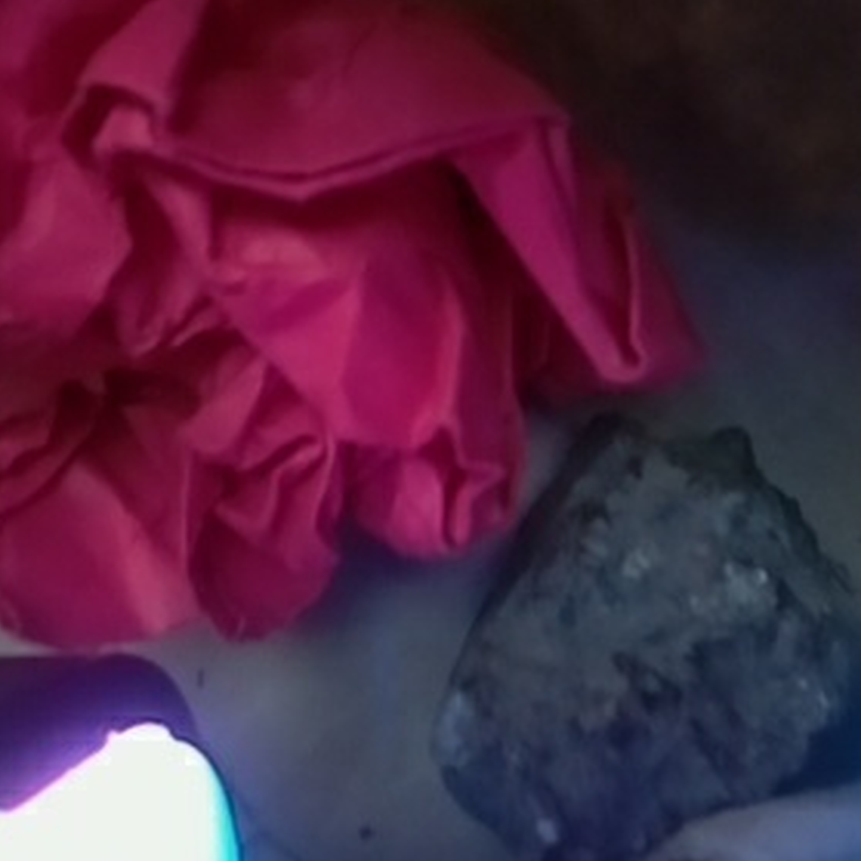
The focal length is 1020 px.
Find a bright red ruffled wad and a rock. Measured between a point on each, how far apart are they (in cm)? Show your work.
Bright red ruffled wad: pixel (251, 245), depth: about 6.3 cm
Rock: pixel (655, 661), depth: about 8.2 cm
Offset in the image plane: about 4.1 cm
Depth offset = 8.2 - 6.3 = 1.9 cm
Total distance = sqrt(offset in the image plane^2 + depth offset^2) = sqrt(4.1^2 + 1.9^2) = 4.5 cm
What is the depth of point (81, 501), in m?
0.08
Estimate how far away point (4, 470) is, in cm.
7.8
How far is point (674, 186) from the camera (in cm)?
10.6
